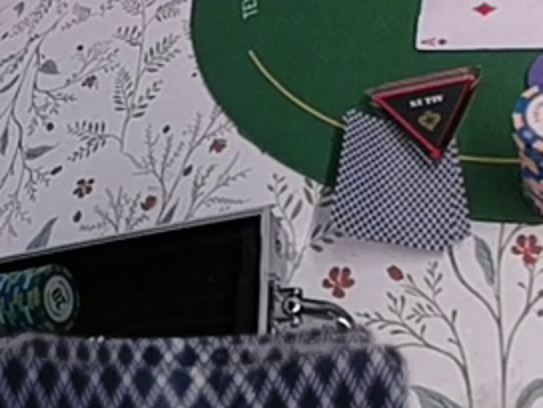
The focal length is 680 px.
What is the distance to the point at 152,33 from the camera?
1.690 ft

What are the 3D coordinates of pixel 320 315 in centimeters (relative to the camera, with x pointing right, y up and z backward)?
(2.3, -5.2, -31.8)

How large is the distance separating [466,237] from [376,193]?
0.166 feet

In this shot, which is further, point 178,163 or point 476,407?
point 178,163

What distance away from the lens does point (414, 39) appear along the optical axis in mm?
410

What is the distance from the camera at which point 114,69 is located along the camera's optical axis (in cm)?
50.7

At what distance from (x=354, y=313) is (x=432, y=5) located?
210 millimetres

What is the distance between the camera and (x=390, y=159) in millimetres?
361

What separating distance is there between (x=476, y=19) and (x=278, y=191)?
16.2cm

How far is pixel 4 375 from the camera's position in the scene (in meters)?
0.054

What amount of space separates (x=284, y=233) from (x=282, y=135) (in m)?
0.067

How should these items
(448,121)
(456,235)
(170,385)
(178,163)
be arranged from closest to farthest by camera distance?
(170,385)
(456,235)
(448,121)
(178,163)

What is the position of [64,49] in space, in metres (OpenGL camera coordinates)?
(-0.172, 0.135, -0.554)

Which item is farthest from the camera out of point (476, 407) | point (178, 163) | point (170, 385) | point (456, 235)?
point (178, 163)

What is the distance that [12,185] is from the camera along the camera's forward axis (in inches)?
18.91

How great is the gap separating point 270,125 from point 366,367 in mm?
356

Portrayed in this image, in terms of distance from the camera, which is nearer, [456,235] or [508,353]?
[508,353]

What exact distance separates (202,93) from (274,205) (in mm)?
115

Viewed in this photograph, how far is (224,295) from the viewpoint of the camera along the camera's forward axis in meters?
0.337

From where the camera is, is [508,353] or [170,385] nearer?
[170,385]

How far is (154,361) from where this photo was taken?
0.187 ft

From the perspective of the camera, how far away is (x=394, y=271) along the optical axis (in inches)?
13.13

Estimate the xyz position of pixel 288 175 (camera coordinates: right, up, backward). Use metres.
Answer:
(0.010, 0.016, -0.389)
